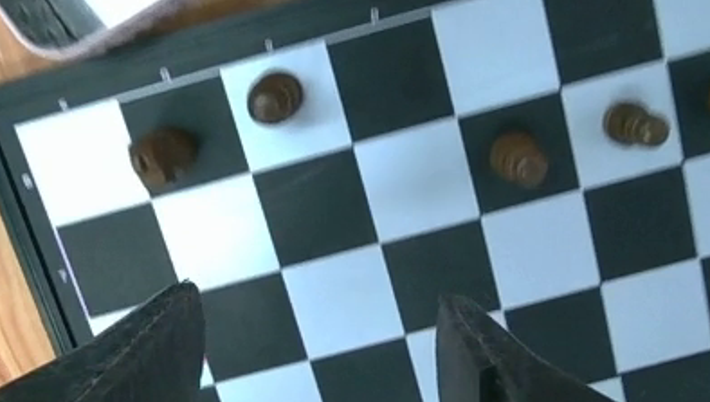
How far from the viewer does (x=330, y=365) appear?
0.911 feet

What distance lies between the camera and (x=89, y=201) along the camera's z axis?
263mm

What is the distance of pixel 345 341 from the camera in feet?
0.905

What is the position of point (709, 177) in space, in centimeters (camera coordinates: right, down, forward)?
(12.1, -0.8, 26.5)

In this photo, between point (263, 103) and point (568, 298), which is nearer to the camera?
point (263, 103)

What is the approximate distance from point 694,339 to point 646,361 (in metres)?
0.019

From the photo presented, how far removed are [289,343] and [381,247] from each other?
48mm

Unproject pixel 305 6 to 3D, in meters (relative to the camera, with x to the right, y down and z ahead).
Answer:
(-0.016, -0.062, 0.250)

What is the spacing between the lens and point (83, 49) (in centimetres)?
22.6

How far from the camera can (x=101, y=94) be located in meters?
0.255

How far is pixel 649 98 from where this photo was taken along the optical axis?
0.258 metres

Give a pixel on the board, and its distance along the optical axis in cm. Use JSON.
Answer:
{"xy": [674, 305], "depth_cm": 27.5}

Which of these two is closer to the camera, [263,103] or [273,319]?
[263,103]

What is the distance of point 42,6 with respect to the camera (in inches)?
10.14

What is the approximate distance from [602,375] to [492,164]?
9.0 centimetres

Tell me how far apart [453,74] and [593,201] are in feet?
0.215

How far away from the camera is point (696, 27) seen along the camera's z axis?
0.832ft
